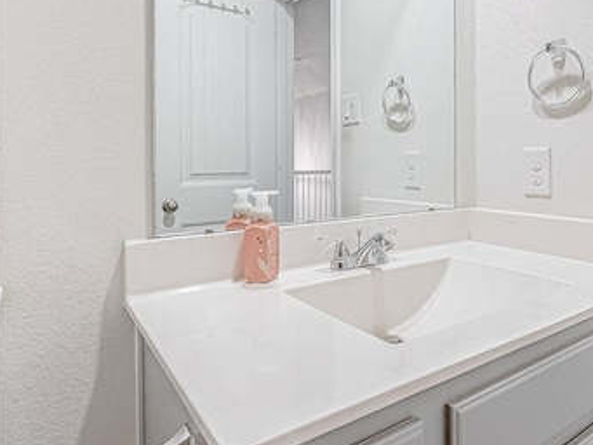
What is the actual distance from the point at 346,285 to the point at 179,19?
636mm

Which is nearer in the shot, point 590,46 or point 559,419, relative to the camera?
point 559,419

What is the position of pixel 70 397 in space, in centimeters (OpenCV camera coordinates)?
(-39, 30, 99)

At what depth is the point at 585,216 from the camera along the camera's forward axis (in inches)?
43.6

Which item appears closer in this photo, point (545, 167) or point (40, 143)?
point (40, 143)

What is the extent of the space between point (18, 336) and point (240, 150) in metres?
0.51

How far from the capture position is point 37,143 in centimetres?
91

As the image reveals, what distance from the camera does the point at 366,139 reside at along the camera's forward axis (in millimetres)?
1311

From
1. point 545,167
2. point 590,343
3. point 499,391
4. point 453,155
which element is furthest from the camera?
point 453,155

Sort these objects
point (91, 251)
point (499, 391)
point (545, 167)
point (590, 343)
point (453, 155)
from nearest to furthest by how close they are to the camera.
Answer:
point (499, 391) < point (590, 343) < point (91, 251) < point (545, 167) < point (453, 155)

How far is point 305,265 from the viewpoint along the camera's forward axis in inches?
45.7

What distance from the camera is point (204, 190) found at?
1071mm

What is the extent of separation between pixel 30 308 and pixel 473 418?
741 mm

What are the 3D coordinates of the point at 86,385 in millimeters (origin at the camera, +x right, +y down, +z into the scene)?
(-364, 282, 1002)

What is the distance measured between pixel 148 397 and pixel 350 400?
545mm

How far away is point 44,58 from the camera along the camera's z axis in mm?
905

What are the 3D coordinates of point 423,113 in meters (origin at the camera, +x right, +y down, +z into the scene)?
(0.37, -0.31, 1.37)

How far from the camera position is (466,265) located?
117 centimetres

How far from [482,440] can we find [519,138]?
2.78 ft

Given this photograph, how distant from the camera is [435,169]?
54.5 inches

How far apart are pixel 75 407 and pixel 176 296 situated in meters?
0.26

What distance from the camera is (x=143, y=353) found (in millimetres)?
992

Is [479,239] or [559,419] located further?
[479,239]
